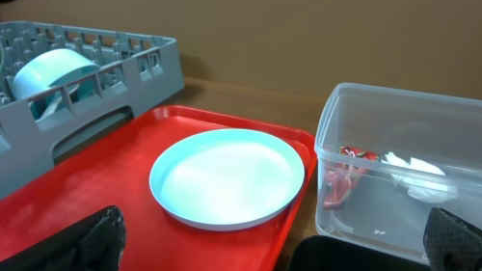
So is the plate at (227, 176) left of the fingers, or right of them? Left
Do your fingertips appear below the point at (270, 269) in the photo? No
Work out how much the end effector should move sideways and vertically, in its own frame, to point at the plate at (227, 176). Left 6.2 cm and down 17.2 cm
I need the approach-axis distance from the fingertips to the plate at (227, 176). 25.2 cm
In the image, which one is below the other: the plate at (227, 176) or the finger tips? The finger tips
